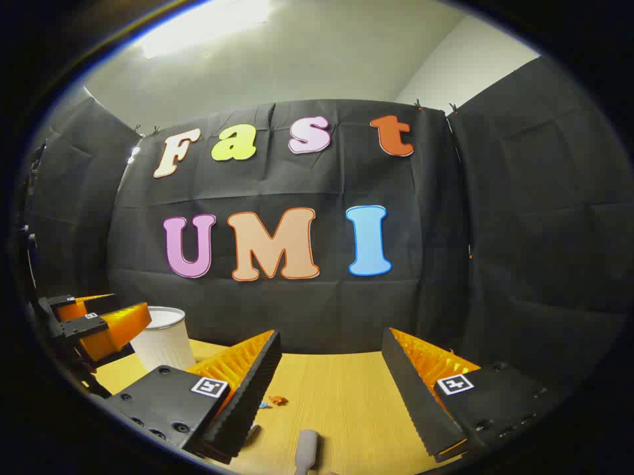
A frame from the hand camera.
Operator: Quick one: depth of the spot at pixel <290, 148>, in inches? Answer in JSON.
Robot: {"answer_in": 29.2}
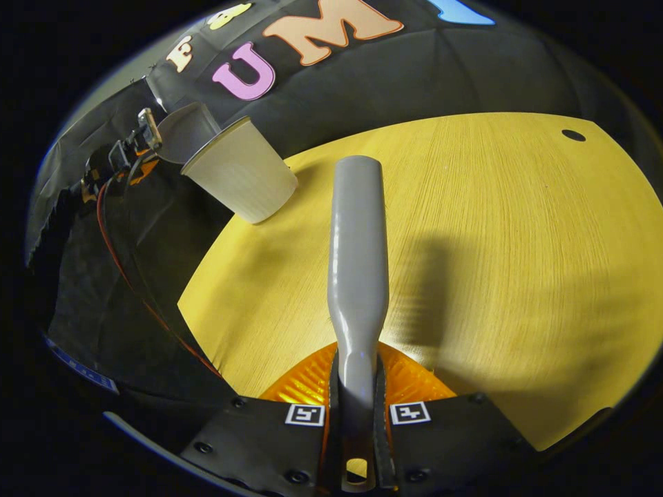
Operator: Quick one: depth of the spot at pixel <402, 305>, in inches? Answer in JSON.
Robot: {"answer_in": 6.9}
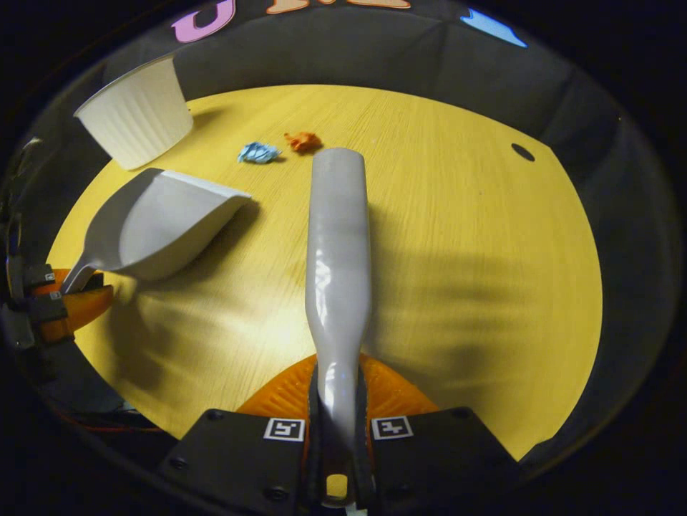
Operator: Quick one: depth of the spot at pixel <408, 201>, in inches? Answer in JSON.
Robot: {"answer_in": 8.7}
